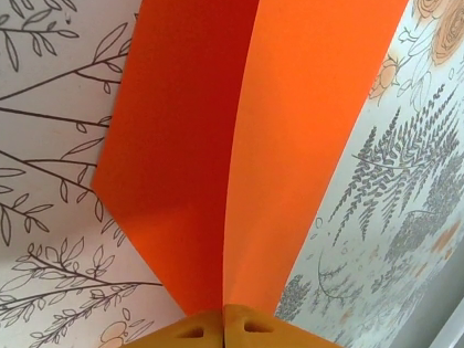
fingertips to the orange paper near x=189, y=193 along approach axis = 6 millimeters
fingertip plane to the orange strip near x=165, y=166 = 8 millimeters
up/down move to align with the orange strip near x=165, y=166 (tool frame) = 35 millimeters up
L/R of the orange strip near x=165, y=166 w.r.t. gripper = left
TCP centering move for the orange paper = 7 millimeters to the left; 30 millimeters up
